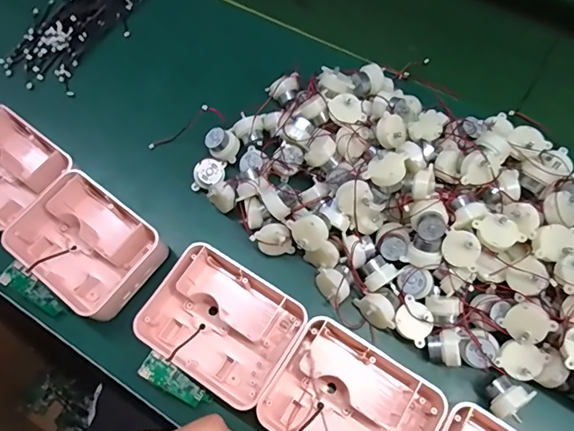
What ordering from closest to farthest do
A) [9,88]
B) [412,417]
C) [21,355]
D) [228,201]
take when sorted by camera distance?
1. [412,417]
2. [228,201]
3. [9,88]
4. [21,355]

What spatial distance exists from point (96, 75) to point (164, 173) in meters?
0.174

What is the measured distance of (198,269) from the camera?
431 millimetres

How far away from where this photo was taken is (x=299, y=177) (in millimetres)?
474

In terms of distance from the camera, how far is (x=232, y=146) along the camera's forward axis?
18.44 inches

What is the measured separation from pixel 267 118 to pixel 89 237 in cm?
21.8

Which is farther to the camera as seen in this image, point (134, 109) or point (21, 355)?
point (21, 355)

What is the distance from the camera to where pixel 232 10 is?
23.07 inches

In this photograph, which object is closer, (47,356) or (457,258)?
(457,258)

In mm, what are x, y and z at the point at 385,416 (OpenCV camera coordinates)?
(85, 173, 383)

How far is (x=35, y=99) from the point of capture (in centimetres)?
53.7

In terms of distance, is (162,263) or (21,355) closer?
(162,263)

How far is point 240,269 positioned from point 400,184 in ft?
0.546

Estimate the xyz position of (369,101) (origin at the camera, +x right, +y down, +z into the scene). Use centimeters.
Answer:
(8.6, -11.8, 46.2)

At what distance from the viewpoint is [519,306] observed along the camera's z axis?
370 millimetres

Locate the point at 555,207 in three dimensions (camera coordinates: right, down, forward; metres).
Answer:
(0.233, -0.007, 0.386)

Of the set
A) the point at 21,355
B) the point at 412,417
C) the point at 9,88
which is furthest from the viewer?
the point at 21,355

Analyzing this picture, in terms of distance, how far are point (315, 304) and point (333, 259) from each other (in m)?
0.049

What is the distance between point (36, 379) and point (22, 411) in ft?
0.232

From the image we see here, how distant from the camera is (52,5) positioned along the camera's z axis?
1.892ft

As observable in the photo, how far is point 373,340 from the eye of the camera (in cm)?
40.5

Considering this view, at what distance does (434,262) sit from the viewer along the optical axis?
1.306ft

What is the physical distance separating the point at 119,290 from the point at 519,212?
0.361 m
